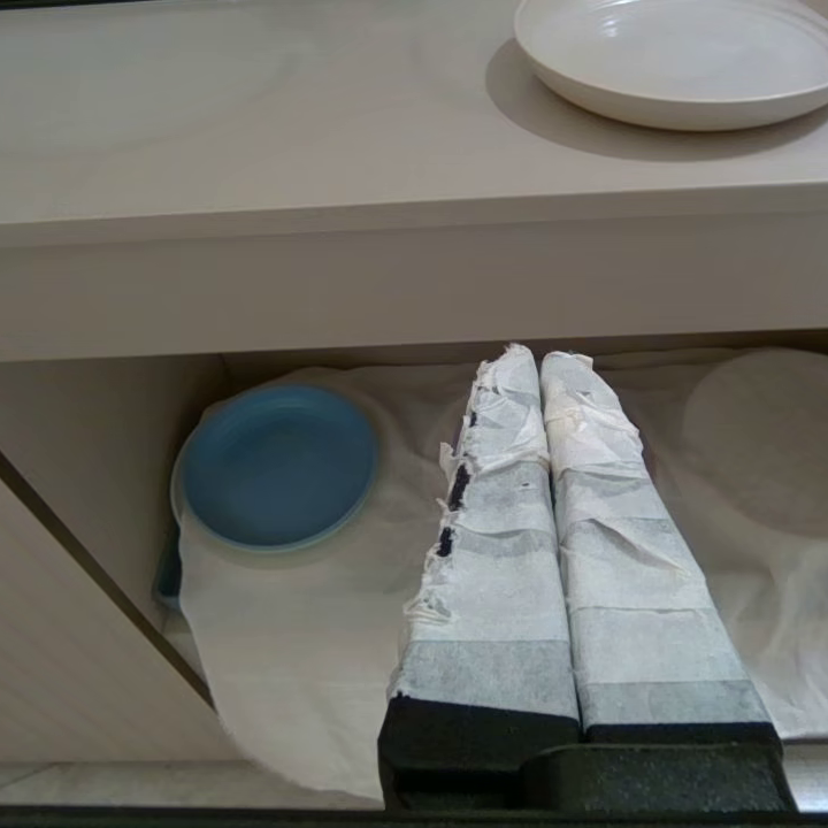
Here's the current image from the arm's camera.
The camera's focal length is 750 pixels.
**is the blue plate at (278, 462) over 0.4 metres wide**
no

**Quick check: how far is the blue plate at (278, 462) from the crinkled white cloth at (314, 622)?**
0.179 metres

**Depth of the blue plate at (278, 462) from the viewer?**
0.794 metres

